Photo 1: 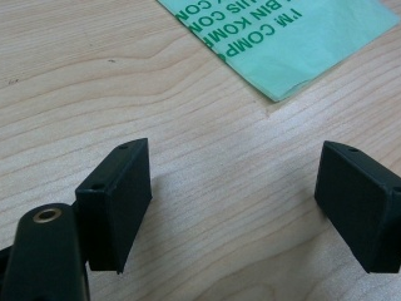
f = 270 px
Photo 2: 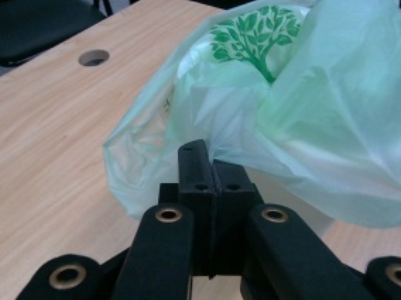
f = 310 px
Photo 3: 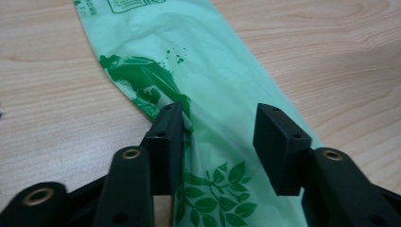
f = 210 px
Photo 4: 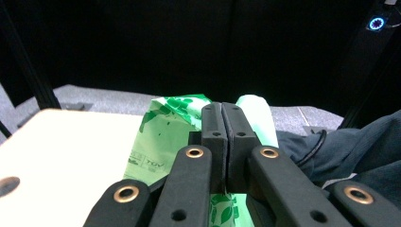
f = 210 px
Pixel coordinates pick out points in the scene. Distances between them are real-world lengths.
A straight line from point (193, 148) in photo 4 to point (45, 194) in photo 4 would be 451 millimeters long.
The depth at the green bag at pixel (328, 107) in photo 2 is 107 millimeters.
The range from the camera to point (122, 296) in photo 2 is 49 millimeters.
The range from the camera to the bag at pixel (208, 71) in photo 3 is 123 millimeters.
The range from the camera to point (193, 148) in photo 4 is 76 millimeters.
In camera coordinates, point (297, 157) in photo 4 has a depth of 435 millimeters.
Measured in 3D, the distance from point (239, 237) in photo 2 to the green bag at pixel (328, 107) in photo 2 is 56 millimeters.
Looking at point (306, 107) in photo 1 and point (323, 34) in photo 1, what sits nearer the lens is point (306, 107) in photo 1.
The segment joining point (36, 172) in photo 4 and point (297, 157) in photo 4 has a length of 549 millimeters.
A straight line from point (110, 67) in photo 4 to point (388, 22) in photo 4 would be 1665 millimeters long.
